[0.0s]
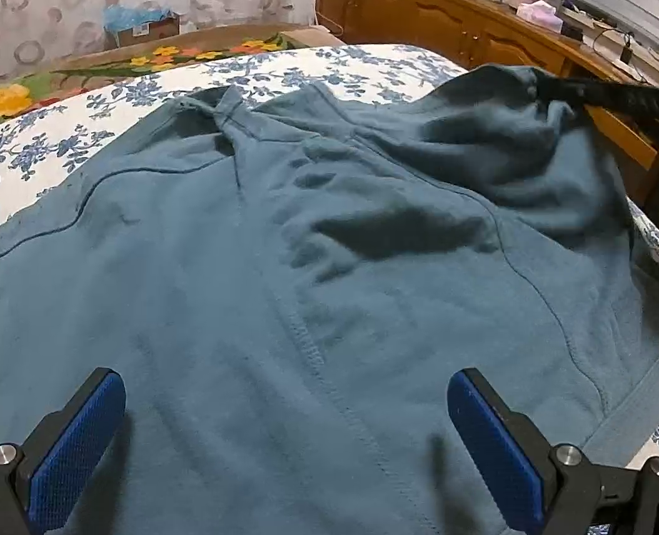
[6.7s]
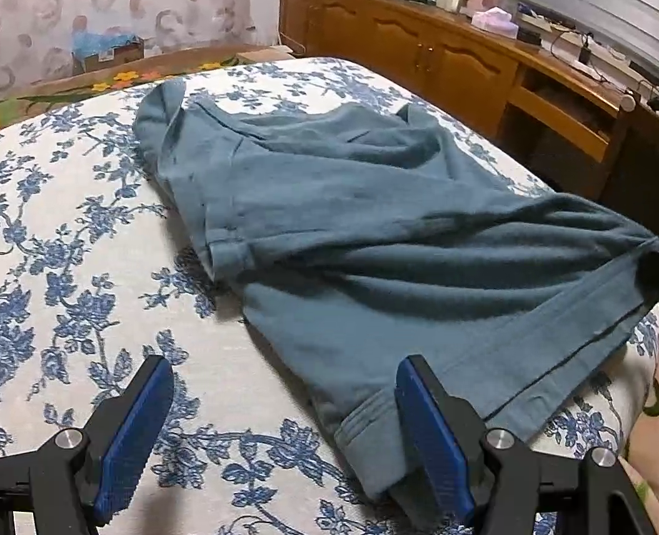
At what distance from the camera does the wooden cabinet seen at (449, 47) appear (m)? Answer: 1.169m
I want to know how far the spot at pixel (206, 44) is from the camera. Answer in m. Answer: 1.711m
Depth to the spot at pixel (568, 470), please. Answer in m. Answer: 0.067m
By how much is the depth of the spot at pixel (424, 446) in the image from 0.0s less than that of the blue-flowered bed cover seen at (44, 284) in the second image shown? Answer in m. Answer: 0.036m
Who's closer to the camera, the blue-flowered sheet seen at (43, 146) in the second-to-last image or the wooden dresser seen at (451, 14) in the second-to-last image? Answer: The blue-flowered sheet
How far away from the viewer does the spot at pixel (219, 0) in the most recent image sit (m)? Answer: 1.580m
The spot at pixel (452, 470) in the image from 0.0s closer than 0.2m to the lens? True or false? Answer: True
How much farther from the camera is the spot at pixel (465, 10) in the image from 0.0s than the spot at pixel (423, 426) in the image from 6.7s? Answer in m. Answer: 1.044m
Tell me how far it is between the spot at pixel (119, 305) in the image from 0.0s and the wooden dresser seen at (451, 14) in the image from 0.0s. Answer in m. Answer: 1.552m
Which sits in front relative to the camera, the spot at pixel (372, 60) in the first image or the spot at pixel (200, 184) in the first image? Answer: The spot at pixel (200, 184) in the first image
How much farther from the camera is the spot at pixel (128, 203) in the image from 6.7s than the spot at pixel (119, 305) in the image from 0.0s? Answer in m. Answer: 0.072m
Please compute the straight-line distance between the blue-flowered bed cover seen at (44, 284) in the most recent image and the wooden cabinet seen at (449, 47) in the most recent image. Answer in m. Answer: 1.411m
